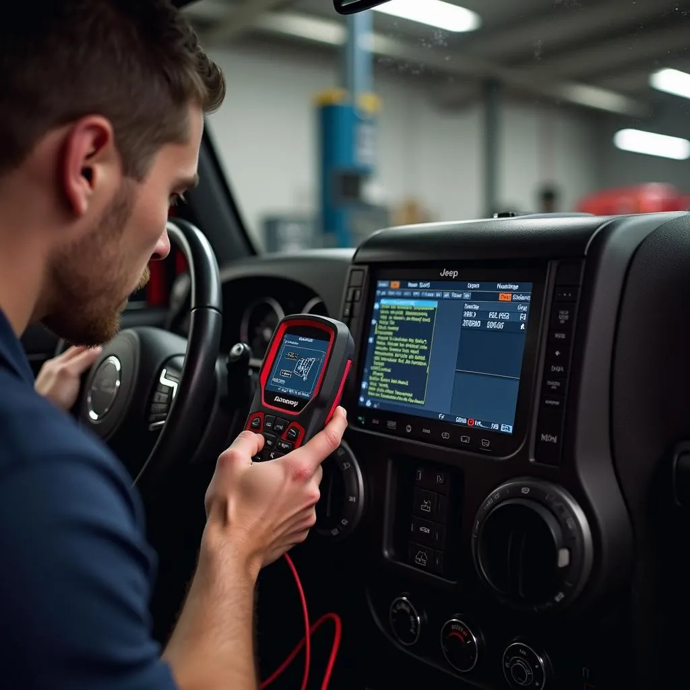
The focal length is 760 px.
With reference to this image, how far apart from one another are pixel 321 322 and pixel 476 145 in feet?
33.6

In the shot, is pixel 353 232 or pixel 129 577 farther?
pixel 353 232

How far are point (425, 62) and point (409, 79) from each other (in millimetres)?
353

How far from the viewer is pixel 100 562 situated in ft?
1.82

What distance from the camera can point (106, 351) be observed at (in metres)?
1.43

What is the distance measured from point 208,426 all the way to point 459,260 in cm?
55

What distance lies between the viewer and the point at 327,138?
539 centimetres

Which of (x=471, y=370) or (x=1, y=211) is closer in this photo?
(x=1, y=211)

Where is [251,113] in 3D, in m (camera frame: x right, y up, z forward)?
(-1.07, 2.62, 8.65)

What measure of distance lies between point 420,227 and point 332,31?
8022 millimetres

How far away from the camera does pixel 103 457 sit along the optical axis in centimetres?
61

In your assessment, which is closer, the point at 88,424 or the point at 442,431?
the point at 442,431

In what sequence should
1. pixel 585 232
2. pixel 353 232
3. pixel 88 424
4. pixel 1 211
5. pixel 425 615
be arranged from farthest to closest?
1. pixel 353 232
2. pixel 88 424
3. pixel 425 615
4. pixel 585 232
5. pixel 1 211

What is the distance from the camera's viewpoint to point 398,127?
391 inches

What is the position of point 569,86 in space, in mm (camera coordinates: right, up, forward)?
(687, 790, 2332)

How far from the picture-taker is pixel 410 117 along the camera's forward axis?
10023mm

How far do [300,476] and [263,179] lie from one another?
8.23 m

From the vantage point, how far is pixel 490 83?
911 centimetres

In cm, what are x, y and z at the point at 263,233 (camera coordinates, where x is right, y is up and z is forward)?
(-94, 129, 880)

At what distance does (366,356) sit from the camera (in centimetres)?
119

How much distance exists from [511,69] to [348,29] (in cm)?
307

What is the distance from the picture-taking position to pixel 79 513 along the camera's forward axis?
55 centimetres

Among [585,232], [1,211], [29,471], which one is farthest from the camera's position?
[585,232]
